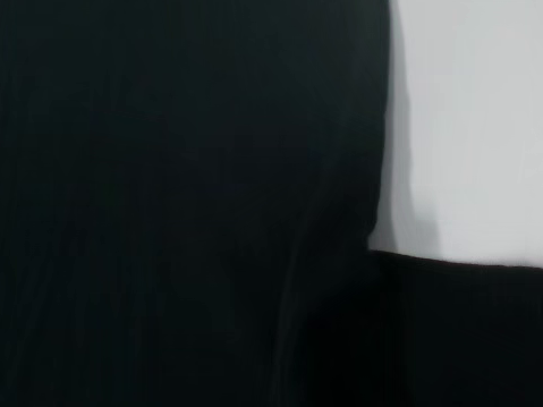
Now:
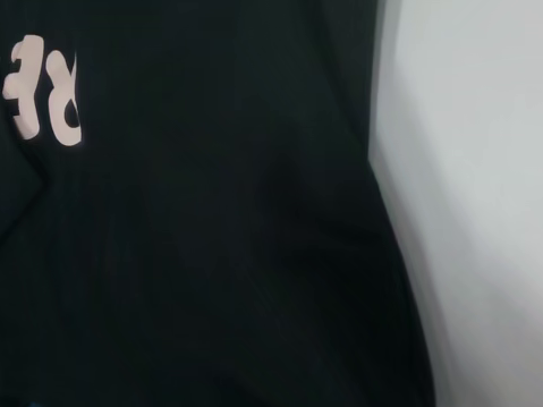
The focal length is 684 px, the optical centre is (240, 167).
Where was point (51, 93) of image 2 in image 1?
out of view
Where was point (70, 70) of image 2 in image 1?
out of view
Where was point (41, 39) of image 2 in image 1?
out of view
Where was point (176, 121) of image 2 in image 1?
out of view
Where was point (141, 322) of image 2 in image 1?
out of view
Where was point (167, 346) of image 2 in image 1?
out of view
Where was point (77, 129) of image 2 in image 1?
out of view
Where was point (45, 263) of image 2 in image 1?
out of view
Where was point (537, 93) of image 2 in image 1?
out of view
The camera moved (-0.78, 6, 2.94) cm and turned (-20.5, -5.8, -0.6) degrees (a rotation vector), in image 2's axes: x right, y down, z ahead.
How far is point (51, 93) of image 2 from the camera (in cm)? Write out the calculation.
Same point in image 1: out of view, so can't triangulate
Depth ≈ 33.5 cm
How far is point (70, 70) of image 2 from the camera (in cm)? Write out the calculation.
Same point in image 1: out of view, so can't triangulate
Depth ≈ 32.6 cm
